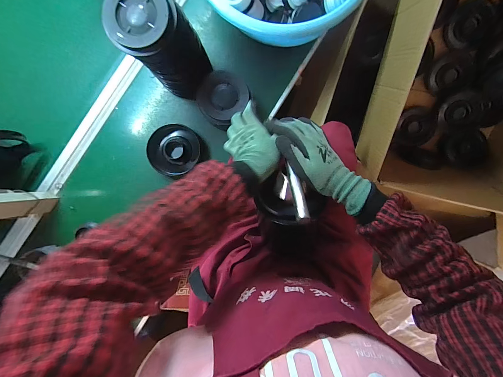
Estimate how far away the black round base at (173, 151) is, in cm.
58.3
